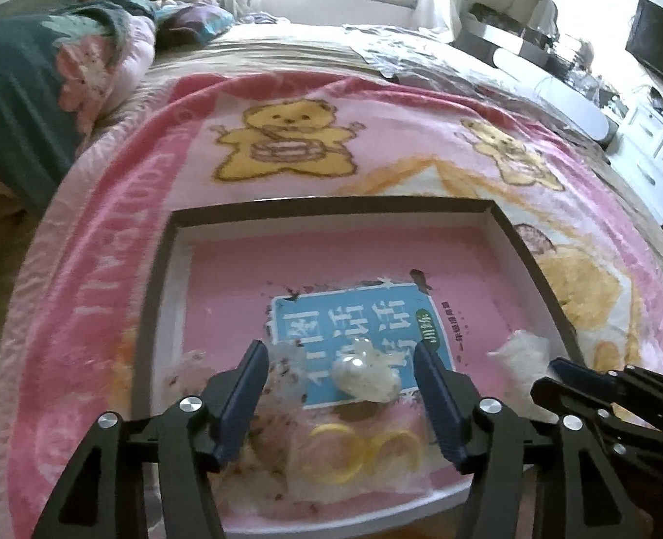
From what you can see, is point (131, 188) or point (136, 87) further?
point (136, 87)

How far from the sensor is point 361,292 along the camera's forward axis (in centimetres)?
22.6

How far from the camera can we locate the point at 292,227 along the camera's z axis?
0.818 feet

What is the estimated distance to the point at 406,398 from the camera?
18.0 centimetres

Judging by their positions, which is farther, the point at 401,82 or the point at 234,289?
the point at 401,82

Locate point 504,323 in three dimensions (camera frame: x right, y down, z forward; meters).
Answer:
(0.147, 0.045, 0.221)

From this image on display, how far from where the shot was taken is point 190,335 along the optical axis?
19.4cm

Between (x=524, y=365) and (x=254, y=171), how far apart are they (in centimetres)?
31.6

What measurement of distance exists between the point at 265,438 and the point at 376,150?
1.112 feet

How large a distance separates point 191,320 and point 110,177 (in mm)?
239

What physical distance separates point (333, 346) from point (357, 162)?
0.748ft

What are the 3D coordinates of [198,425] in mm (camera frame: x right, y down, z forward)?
(-38, 44, 70)

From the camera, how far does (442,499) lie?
11.5cm

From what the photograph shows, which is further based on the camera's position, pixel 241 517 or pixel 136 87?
pixel 136 87

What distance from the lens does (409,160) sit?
0.354 meters

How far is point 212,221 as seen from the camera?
0.756 ft

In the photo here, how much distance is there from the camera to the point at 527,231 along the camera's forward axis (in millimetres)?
307

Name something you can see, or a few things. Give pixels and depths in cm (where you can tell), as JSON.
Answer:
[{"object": "pink bear-print blanket", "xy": [291, 125], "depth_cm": 37.6}, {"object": "white fluffy bag", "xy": [522, 354], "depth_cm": 18.9}, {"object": "dark floral quilt", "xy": [9, 91]}, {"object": "beaded bag", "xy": [281, 383], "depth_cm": 15.0}, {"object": "shallow box", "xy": [167, 276], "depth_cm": 20.0}]
